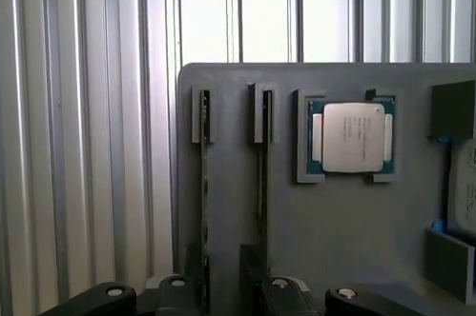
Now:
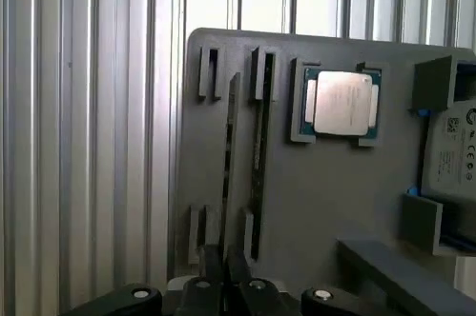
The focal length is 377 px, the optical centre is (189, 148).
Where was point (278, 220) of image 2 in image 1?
[288, 263]
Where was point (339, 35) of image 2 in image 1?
[349, 59]
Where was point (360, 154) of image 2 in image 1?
[375, 190]
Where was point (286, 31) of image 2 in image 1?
[291, 58]
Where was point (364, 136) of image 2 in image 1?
[380, 172]
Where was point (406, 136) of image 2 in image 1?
[428, 167]
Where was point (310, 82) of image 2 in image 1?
[315, 116]
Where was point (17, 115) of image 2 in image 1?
[8, 161]
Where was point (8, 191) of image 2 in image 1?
[3, 240]
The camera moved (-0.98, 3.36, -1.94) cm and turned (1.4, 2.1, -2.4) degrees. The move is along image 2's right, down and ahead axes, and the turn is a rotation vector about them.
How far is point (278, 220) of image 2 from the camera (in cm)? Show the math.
Match in image 1: (288, 263)
Lens distortion: small
Without the rotation = (288, 263) rotated by (-1.4, -2.1, 2.4) degrees = (269, 276)
Parallax in y = 276 − 220 = 56 px
Pixels from centre = 276 − 148 = 128 px
Depth = (focal length × move down − pixels from centre × move ahead) / parallax = (377 × 3.36 − 128 × (-1.94)) / 56 = (1266.72 − (-248.32)) / 56 = 1515.04 / 56 = 27.1 cm
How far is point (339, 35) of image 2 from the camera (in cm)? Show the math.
Match in image 1: (349, 59)
Lens distortion: small
Without the rotation = (349, 59) rotated by (-1.4, -2.1, 2.4) degrees = (335, 76)
Parallax in y = 76 − 35 = 41 px
Pixels from centre = 76 − 148 = -72 px
Depth = (focal length × move down − pixels from centre × move ahead) / parallax = (377 × 3.36 − (-72) × (-1.94)) / 41 = (1266.72 − 139.68) / 41 = 1127.04 / 41 = 27.5 cm
